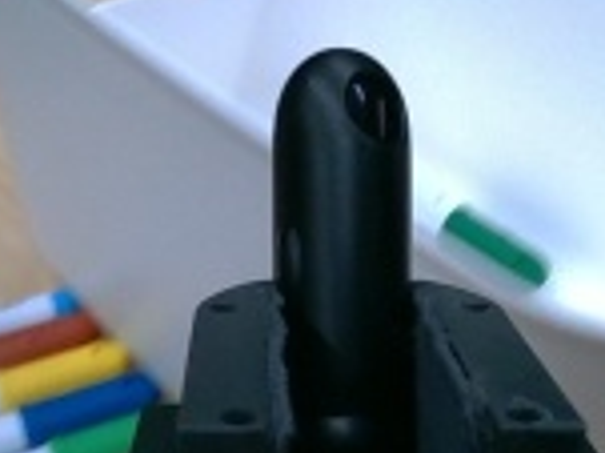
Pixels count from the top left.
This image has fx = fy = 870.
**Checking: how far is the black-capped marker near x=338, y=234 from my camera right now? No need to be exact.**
10 cm

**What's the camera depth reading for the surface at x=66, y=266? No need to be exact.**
31 cm

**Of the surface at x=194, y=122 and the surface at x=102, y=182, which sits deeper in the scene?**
the surface at x=102, y=182

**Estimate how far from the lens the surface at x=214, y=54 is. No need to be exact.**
39 cm

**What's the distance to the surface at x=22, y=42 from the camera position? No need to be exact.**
25 cm

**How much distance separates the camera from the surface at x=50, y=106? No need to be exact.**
26 cm

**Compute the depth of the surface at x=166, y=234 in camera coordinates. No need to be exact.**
23 cm

